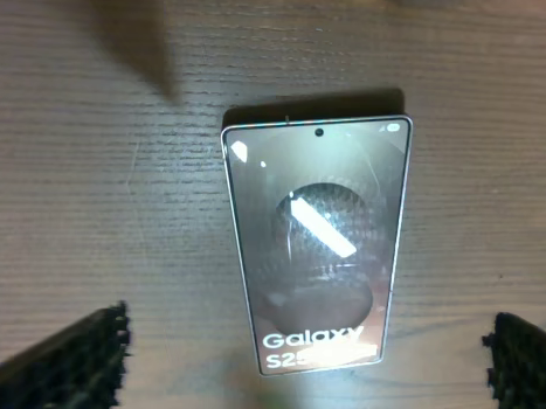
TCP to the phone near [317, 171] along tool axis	7.9 centimetres
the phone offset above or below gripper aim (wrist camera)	1.2 centimetres up
